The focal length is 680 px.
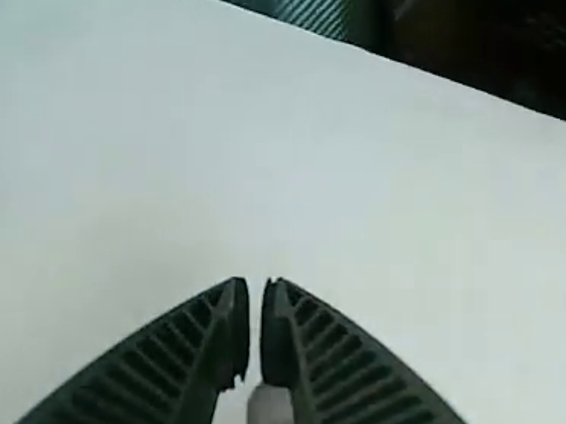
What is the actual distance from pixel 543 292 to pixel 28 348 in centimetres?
29.0

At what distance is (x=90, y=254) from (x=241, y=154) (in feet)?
0.365

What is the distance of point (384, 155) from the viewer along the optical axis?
1.402 ft

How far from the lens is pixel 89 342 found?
39.0 centimetres

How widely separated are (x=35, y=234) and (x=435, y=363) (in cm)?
24.9

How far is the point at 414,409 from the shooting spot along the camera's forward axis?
9.9 centimetres

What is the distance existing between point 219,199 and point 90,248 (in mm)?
83

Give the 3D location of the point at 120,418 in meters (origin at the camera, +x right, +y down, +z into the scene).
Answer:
(-0.022, 0.028, 0.093)

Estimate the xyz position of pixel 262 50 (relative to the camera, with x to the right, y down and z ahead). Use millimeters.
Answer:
(-14, -112, 473)

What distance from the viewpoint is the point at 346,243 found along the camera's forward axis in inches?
15.86

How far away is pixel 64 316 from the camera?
1.305 feet

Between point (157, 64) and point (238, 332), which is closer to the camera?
point (238, 332)

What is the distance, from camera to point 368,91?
1.473 ft

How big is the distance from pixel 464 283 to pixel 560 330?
0.055 meters

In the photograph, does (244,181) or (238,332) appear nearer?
(238,332)

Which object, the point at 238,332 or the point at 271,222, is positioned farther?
the point at 271,222

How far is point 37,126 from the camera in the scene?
18.12 inches

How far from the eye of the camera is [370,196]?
1.363ft

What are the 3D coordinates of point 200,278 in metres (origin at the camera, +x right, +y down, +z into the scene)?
(-0.048, 0.039, 0.401)

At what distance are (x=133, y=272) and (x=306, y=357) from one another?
0.307m

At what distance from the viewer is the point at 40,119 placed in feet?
1.518
